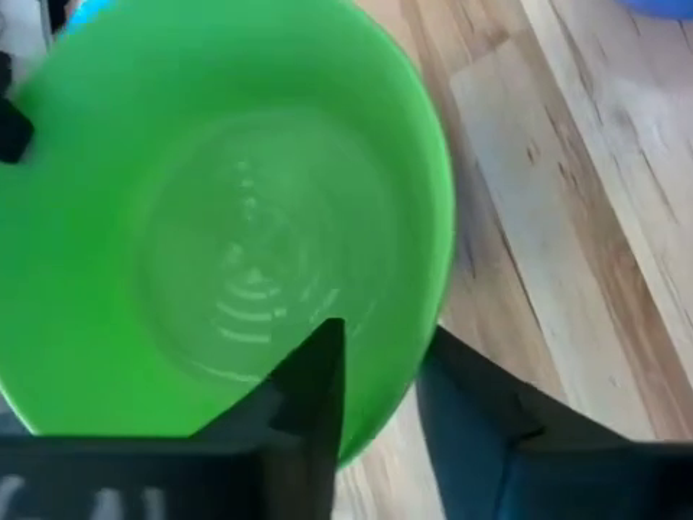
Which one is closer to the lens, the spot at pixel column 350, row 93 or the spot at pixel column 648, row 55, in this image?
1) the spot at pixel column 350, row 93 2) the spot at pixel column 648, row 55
1)
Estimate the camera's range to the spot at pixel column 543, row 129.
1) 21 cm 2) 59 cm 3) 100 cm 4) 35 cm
1)
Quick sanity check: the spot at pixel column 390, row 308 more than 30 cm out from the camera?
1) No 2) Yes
1)
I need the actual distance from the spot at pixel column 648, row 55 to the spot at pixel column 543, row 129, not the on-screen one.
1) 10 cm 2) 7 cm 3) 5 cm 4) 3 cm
3)
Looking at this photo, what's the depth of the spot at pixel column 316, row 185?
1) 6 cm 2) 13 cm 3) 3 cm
2)
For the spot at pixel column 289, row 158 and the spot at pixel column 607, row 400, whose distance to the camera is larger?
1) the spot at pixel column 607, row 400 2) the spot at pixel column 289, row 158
1)
